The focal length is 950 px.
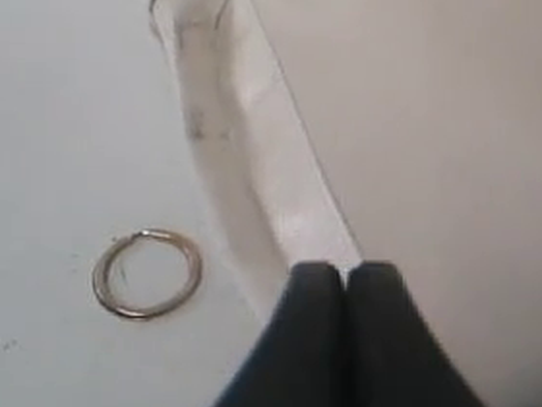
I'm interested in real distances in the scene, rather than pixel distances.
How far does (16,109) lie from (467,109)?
6.62 inches

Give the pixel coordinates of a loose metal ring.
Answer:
(146, 274)

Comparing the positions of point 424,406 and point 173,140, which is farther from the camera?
point 173,140

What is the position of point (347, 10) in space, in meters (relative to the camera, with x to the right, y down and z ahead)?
(0.020, -0.050, 0.242)

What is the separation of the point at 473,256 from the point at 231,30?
108mm

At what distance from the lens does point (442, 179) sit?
8.28 inches

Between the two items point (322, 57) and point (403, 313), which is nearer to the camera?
point (403, 313)

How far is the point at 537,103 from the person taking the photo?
0.199 meters

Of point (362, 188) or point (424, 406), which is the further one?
point (362, 188)

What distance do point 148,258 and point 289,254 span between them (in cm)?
5.8

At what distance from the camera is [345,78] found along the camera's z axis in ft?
0.773

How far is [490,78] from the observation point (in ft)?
0.681

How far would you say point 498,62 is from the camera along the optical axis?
20.7cm

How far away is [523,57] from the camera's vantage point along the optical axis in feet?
0.666

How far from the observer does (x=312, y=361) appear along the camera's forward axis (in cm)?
9.3

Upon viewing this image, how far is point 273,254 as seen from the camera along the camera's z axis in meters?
0.234

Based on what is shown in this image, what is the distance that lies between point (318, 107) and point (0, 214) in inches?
4.27

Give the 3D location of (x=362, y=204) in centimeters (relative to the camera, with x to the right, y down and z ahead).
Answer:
(2.1, 0.0, 22.2)
